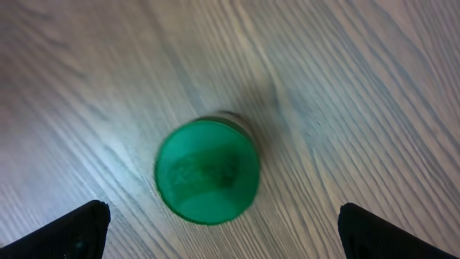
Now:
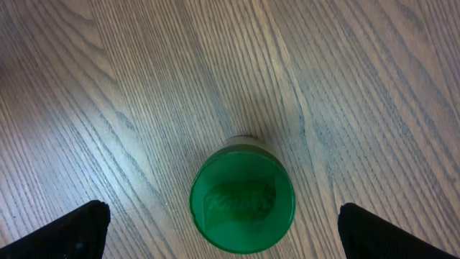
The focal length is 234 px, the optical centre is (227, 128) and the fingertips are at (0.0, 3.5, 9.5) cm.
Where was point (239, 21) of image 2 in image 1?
out of view
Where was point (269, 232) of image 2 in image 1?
[238, 199]
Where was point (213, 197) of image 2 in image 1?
[177, 171]
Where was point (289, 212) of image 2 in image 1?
[255, 177]
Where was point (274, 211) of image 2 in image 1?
[240, 178]
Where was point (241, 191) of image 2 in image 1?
[204, 162]
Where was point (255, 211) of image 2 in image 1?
[221, 180]
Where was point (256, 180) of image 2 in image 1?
[217, 149]
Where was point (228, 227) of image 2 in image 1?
[197, 200]
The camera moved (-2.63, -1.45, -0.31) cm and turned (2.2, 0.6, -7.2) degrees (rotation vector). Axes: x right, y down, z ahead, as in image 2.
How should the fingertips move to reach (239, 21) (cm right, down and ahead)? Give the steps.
In image 1: out of view, so can't triangulate
Depth by eye ≈ 21.8 cm
Right of the camera = (x - centre x) · depth / focal length = (239 - 227) · 21.8 / 234 = 1.1 cm
Down from the camera = (y - centre y) · depth / focal length = (21 - 128) · 21.8 / 234 = -10.0 cm
From the fingertips = (right, down, depth) - fingertips = (1.1, -10.0, 21.8) - (0.0, 3.5, 9.5) = (1.1, -13.5, 12.3) cm
Would the fingertips close on that exact spot? no
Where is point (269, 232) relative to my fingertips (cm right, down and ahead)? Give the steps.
In image 1: (238, 199)
Lens distortion: small
With the camera's turn undone = (238, 199) rotated by (-2.2, -0.6, 7.2) degrees = (226, 210)
Shift in x = 226 - 269 = -43 px
Pixels from centre = 226 - 227 = -1 px
Depth = (focal length · move right - pixels from centre · move ahead) / shift = (234 · (-2.63) - (-1) · (-0.31)) / (-43) = (-615.42 - 0.31) / (-43) = -615.73 / (-43) = 14.3 cm
Right of the camera = (x - centre x) · depth / focal length = (269 - 227) · 14.3 / 234 = 2.6 cm
Down from the camera = (y - centre y) · depth / focal length = (232 - 128) · 14.3 / 234 = 6.4 cm
From the fingertips = (right, down, depth) - fingertips = (2.6, 6.4, 14.3) - (0.0, 3.5, 9.5) = (2.6, 2.9, 4.8) cm
Would the fingertips close on that exact spot? no
